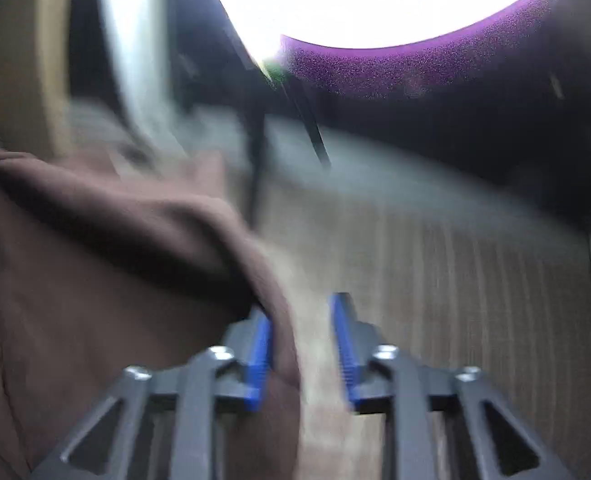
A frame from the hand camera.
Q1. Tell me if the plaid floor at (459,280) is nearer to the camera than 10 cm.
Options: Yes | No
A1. No

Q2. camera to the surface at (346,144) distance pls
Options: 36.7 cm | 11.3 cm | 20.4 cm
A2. 36.7 cm

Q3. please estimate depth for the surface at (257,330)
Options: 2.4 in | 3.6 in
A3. 3.6 in

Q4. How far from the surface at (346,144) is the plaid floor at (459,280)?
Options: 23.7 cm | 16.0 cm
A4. 23.7 cm

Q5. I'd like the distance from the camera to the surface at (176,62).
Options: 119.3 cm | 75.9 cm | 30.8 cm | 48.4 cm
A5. 30.8 cm

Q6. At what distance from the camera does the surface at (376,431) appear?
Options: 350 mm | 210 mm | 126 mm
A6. 210 mm

